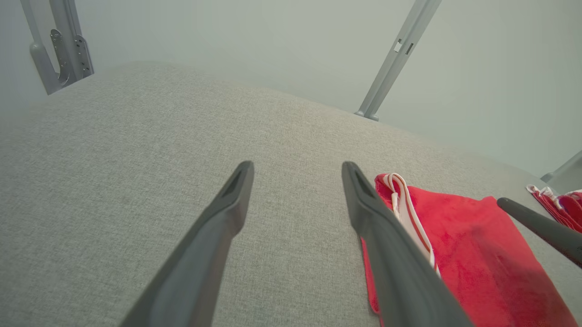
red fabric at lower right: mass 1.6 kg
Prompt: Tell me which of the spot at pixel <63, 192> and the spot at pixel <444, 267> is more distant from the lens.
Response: The spot at pixel <444, 267>

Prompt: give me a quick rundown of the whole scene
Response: Two grey gripper fingers reach in from the bottom over a mostly bare, grey textured surface. Red fabric with white cord or trim lies at the lower right, with another red and white piece at the right edge. Behind the surface there's a plain pale backdrop with metal rails or posts.

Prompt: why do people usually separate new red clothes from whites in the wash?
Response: The red dye can bleed and stain the whites pink.

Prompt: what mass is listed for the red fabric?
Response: It's listed as 1.6 kg.

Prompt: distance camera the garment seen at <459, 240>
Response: About 243 mm

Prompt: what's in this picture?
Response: A wrist camera view of a gripper's two grey fingers over a light grey textured surface, with red fabric with white trim on the right.

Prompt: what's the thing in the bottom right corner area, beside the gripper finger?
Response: It's a piece of red fabric with white cord or trim, possibly a garment.

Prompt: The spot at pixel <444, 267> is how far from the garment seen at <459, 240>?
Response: About 48 mm

